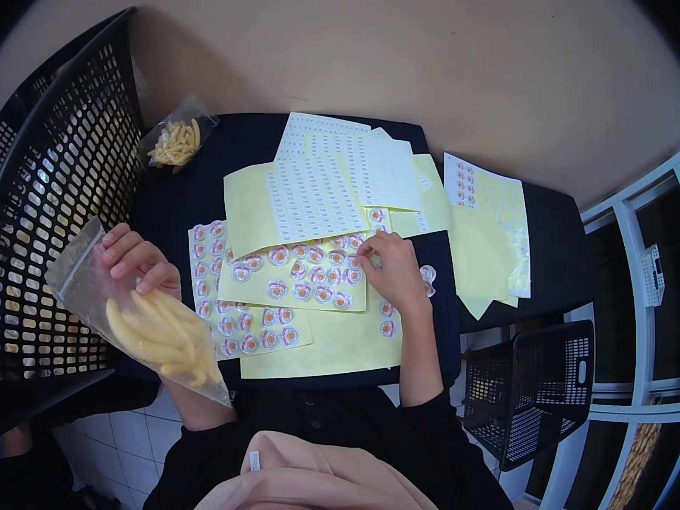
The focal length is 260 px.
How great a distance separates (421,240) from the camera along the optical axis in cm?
43.7

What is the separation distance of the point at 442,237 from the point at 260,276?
0.31 meters

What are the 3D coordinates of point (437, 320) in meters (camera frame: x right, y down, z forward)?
(0.154, 0.101, 0.385)

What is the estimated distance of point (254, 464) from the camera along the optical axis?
0.481ft

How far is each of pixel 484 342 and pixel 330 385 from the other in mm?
1415

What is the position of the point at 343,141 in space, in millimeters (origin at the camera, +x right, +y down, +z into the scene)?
(7, -217, 468)

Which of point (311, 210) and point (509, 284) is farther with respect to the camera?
point (509, 284)

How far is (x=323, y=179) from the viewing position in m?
0.43

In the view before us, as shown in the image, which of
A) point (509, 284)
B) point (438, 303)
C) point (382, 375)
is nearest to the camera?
point (382, 375)

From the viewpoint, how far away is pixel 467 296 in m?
0.49

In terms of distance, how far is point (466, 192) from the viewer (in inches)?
22.62

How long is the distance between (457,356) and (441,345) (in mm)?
50

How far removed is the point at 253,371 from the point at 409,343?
0.685ft

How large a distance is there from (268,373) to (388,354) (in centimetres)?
17.3

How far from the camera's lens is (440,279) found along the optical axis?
0.41 m

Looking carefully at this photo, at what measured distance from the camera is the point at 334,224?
39.3 centimetres

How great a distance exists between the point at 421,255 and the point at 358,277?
0.399 ft

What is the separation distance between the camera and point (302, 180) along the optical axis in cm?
41.9

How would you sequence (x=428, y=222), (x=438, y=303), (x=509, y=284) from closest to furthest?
1. (x=438, y=303)
2. (x=428, y=222)
3. (x=509, y=284)

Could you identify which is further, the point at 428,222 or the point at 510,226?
the point at 510,226

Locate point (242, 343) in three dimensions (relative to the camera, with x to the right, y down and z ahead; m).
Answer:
(-0.133, 0.121, 0.327)

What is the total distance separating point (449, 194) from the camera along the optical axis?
565 mm

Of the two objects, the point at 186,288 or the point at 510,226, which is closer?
the point at 186,288
